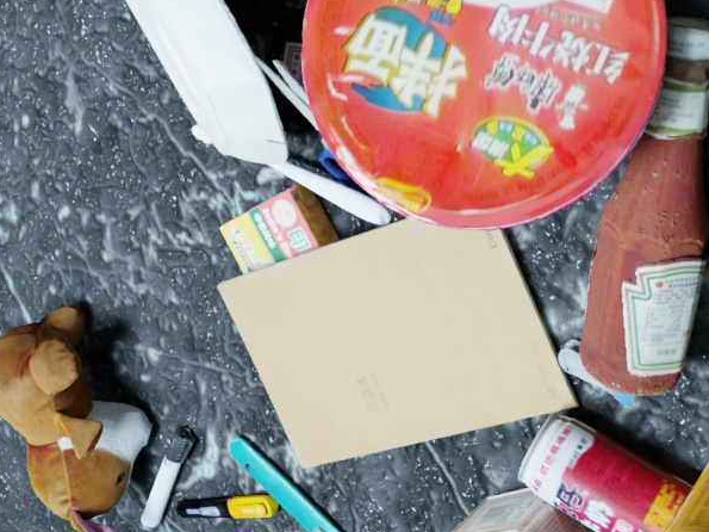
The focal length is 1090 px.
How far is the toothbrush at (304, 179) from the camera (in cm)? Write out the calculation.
Edge pixels: (196, 125), (391, 221)
Real size parallel to the image plane ~ 15.0 cm
Size in pixels = sqrt((391 - 196)**2 + (221 - 125)**2) = 217 px
Distance = focal length * real size / size in pixels = 1090 * 15.0 / 217 = 75.3 cm
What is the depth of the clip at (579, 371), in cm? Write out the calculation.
Edge pixels: (565, 343), (631, 406)
Real size parallel to the image plane ~ 5.5 cm
Size in pixels = sqrt((631 - 565)**2 + (406 - 343)**2) = 91 px
Distance = focal length * real size / size in pixels = 1090 * 5.5 / 91 = 65.9 cm
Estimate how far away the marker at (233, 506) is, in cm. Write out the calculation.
Edge pixels: (176, 511), (278, 505)
Real size parallel to the image plane ~ 8.7 cm
Size in pixels = sqrt((278 - 176)**2 + (511 - 505)**2) = 102 px
Distance = focal length * real size / size in pixels = 1090 * 8.7 / 102 = 93.0 cm
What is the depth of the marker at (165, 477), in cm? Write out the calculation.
Edge pixels: (189, 427), (144, 529)
Real size parallel to the image plane ~ 9.8 cm
Size in pixels = sqrt((189 - 144)**2 + (529 - 427)**2) = 111 px
Distance = focal length * real size / size in pixels = 1090 * 9.8 / 111 = 96.2 cm
